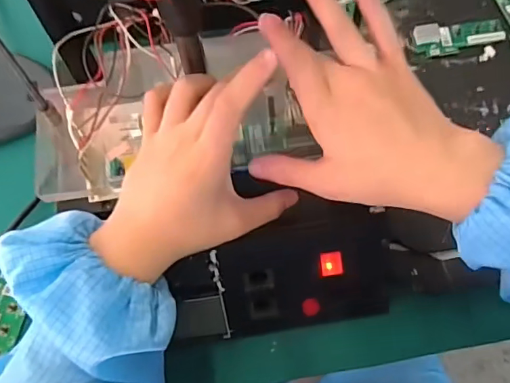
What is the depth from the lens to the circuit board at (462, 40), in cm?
50.9
